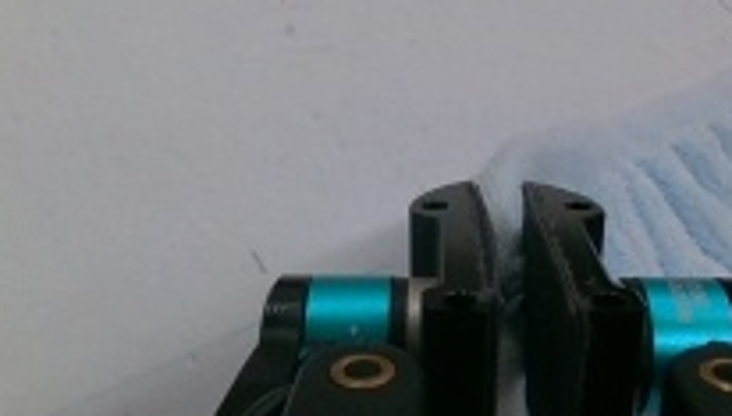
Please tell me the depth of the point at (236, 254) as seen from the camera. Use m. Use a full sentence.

Seen from the camera, the point at (236, 254) lies at a depth of 0.16 m.

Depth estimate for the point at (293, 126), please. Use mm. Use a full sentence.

The point at (293, 126) lies at roughly 182 mm from the camera.

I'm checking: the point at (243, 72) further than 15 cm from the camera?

yes

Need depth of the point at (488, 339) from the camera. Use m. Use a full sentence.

Seen from the camera, the point at (488, 339) lies at a depth of 0.08 m.

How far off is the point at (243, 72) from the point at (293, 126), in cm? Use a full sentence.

From the point at (293, 126) to the point at (243, 72) it is 2 cm.

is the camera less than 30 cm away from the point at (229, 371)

yes

